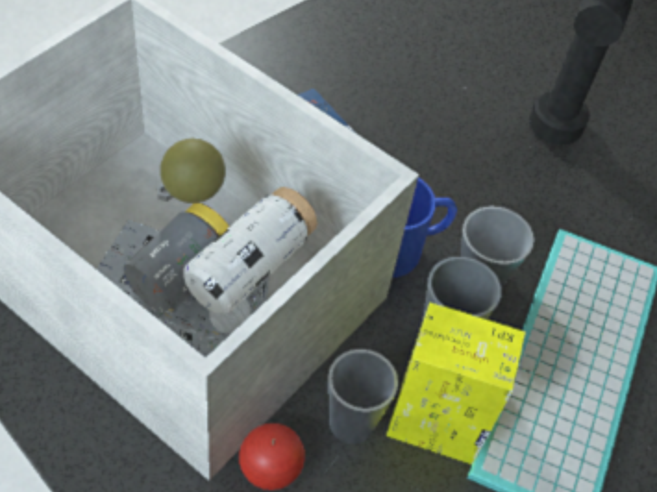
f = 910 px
Question: Camera-to-cup at (496,239) range in m? Digits only.
Answer: 1.098

Question: Tell me if the ball at (193,171) is beyond 1.5 meters from the camera. Write 1 for yes and 0 for no.
Answer: 0

Question: How far into the scene is the jar at (173,256), counting from the camera in m? Digits only.
Answer: 0.915

Question: Is the point at (602,21) at less than 0.61 meters from the camera? Write 1 for yes and 0 for no.
Answer: 0

Question: what is distance of the point at (228,202) to the camera
I need it in m. Digits only.
Answer: 1.133

Question: From this vantage point, how far off is the point at (620,274) in m? Digits only.
Answer: 1.106

Question: Along the viewing direction, how far away is the point at (73,302) in m? Digits only.
Answer: 0.856

